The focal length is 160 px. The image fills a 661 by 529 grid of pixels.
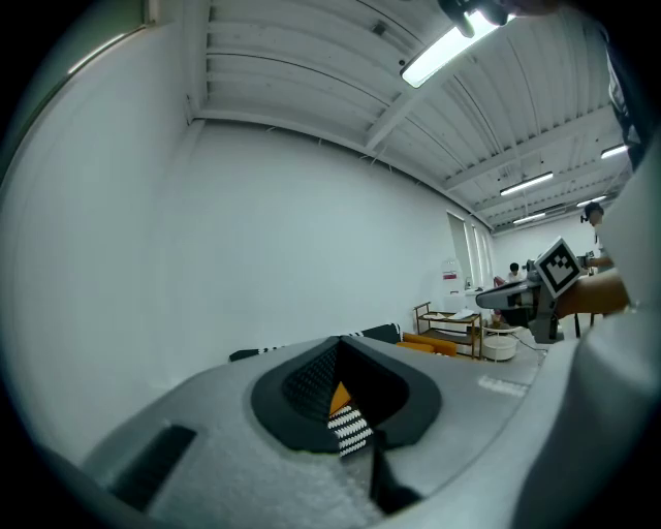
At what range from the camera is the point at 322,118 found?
136.6 centimetres

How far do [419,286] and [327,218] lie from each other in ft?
4.76

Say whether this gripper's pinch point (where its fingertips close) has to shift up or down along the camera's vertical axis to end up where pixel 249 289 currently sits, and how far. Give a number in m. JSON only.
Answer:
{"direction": "down", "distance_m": 0.153}

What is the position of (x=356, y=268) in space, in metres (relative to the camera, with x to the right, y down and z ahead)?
(0.221, 0.061, 1.487)

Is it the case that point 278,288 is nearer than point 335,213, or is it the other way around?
point 278,288

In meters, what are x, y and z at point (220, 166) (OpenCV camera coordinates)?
(-0.995, -0.835, 1.060)

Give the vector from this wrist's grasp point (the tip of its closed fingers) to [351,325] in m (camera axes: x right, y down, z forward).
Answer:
(0.155, 0.538, 1.254)

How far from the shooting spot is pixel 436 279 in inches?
81.68

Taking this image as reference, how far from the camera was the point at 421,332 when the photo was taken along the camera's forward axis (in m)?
1.65

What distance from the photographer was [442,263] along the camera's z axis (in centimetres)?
193.0

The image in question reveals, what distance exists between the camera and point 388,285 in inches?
64.32

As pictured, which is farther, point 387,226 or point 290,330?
point 387,226

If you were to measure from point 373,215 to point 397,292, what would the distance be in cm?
92.1

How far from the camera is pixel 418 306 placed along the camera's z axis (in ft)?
5.53

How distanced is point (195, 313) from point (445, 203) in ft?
13.42

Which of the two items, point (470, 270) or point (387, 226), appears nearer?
point (387, 226)

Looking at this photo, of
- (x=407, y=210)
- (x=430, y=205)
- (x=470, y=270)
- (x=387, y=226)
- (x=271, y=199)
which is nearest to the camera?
(x=271, y=199)

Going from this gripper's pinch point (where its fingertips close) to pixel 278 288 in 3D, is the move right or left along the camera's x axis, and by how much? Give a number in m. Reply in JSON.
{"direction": "left", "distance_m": 0.436}

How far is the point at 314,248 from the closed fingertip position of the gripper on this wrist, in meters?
1.25

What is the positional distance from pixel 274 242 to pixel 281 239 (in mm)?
65

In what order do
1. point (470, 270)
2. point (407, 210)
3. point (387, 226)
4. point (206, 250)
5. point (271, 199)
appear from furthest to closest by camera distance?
point (470, 270) > point (407, 210) > point (387, 226) > point (271, 199) > point (206, 250)

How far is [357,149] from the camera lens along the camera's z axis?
5.308ft

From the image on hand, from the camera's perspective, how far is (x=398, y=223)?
186.7 centimetres

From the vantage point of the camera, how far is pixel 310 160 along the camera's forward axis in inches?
57.54

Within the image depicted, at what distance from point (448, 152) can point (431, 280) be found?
1933 millimetres

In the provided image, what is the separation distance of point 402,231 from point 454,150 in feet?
5.12

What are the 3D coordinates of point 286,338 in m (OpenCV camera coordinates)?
(-0.366, 0.594, 1.106)
